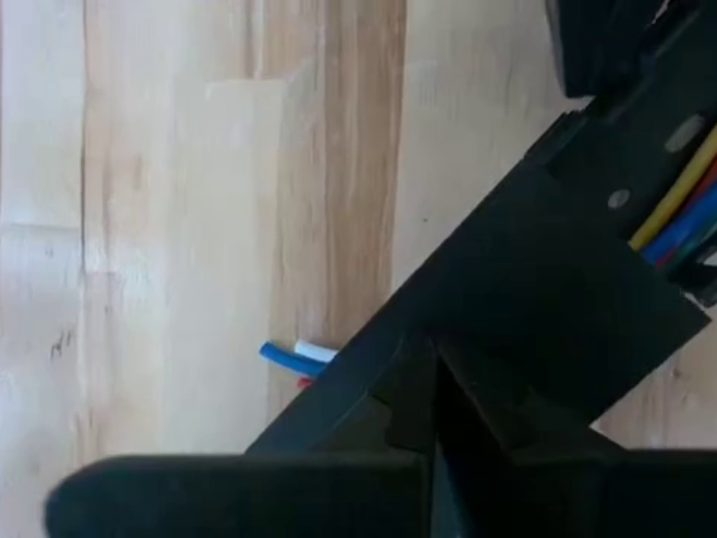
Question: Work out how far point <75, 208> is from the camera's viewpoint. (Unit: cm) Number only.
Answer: 21.1

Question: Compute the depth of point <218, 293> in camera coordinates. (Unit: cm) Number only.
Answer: 19.0

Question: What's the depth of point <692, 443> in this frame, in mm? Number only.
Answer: 143

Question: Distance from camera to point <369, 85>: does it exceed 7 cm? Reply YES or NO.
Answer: YES.

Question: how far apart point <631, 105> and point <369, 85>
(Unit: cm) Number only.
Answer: 8.6

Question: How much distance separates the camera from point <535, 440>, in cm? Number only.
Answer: 5.9

